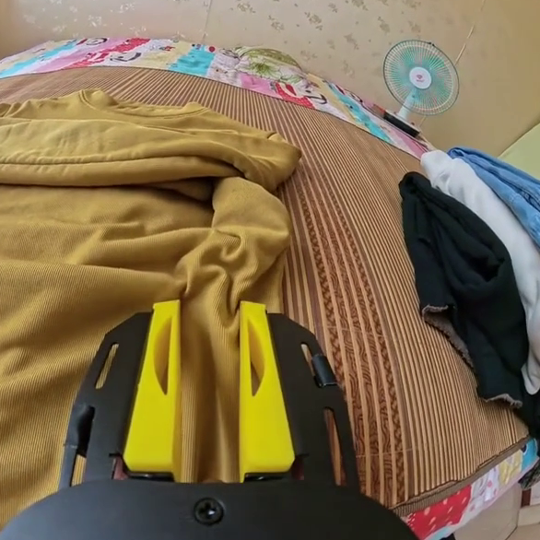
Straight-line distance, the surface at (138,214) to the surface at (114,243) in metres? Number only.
0.044
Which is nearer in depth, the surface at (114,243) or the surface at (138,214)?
surface at (114,243)
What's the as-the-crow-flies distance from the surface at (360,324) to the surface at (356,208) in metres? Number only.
0.200
